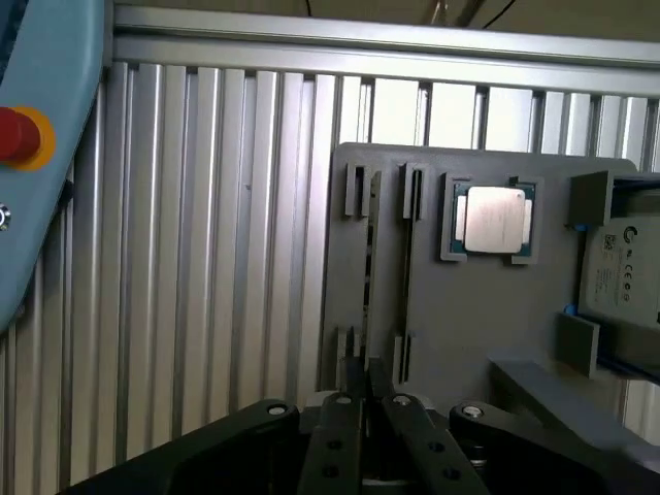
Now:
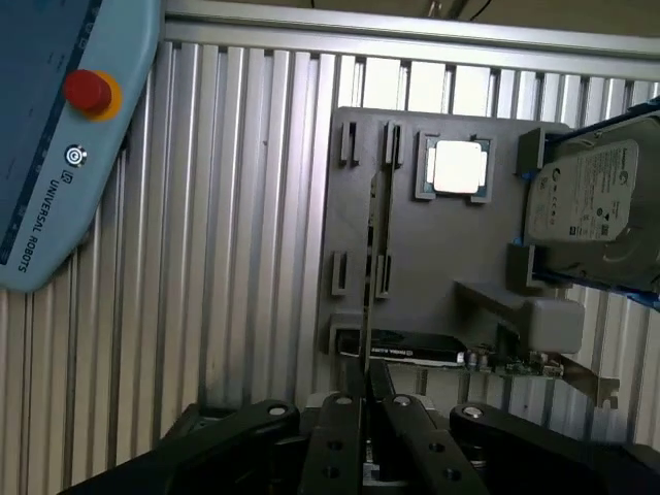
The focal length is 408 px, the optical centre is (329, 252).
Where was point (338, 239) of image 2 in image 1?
[343, 312]
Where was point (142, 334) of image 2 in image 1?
[98, 428]
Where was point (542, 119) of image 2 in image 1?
[600, 153]
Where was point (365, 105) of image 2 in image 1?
[374, 138]
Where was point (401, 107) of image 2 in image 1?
[420, 141]
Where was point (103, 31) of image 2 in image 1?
[28, 51]
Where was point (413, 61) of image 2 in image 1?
[434, 82]
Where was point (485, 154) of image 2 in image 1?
[529, 202]
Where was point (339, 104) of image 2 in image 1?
[342, 138]
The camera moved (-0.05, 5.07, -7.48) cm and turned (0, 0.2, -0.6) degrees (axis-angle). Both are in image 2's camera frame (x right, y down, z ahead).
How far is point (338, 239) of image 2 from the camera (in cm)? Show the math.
In image 1: (343, 312)
Lens distortion: small
With the camera's turn undone = (343, 312) rotated by (0, -0.2, 0.6) degrees = (341, 312)
Parallax in y = 312 - 239 = 73 px
Pixels from centre = 312 - 252 = 60 px
Depth = (focal length × move down - pixels from centre × move ahead) / parallax = (408 × 5.07 - 60 × (-7.48)) / 73 = (2068.56 - (-448.8)) / 73 = 2517.36 / 73 = 34.5 cm
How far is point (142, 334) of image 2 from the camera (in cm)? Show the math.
In image 1: (98, 428)
Lens distortion: small
With the camera's turn undone = (98, 428) rotated by (0, -0.2, 0.6) degrees = (94, 426)
Parallax in y = 426 - 334 = 92 px
Pixels from centre = 426 - 252 = 174 px
Depth = (focal length × move down - pixels from centre × move ahead) / parallax = (408 × 5.07 - 174 × (-7.48)) / 92 = (2068.56 - (-1301.52)) / 92 = 3370.08 / 92 = 36.6 cm
